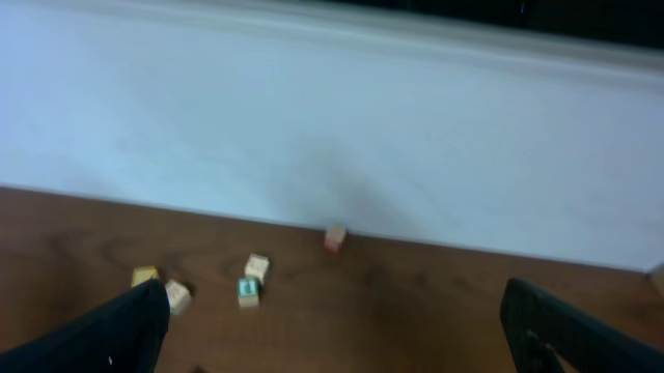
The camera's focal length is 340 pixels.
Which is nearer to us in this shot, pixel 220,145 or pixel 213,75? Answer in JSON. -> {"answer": "pixel 213,75"}
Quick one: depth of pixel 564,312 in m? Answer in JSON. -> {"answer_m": 0.072}
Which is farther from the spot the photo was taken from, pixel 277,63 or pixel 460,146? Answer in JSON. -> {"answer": "pixel 460,146"}
